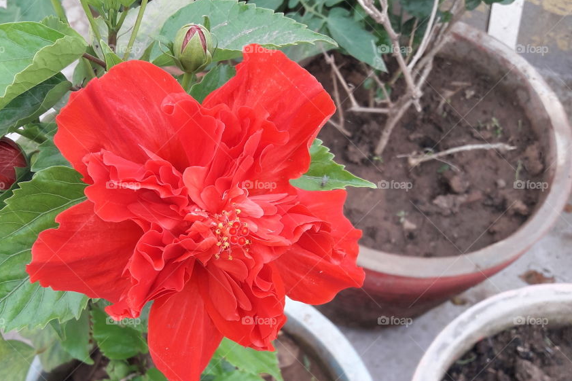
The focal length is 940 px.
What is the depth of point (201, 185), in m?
0.364
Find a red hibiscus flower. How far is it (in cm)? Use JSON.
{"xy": [199, 208], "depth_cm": 36.0}
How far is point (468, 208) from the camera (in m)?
0.747
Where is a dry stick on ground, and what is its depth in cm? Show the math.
Position in the image: (454, 151)
Endpoints: (397, 157), (513, 145)
Size in pixels = √((513 - 397)² + (157 - 145)²) = 117 px
Physical size ≈ 9.2 cm
Depth = focal length × physical size / size in pixels = 940 × 9.2 / 117 = 73.9 cm
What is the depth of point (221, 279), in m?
0.373
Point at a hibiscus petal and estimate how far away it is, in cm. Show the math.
Position in the image: (277, 106)
Endpoints: (246, 51), (308, 164)
Size in pixels = √((308 - 246)² + (164 - 51)²) = 129 px
Physical size ≈ 5.1 cm
Depth = focal length × physical size / size in pixels = 940 × 5.1 / 129 = 37.2 cm
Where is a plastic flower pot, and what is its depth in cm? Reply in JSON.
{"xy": [306, 337], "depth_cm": 64.2}
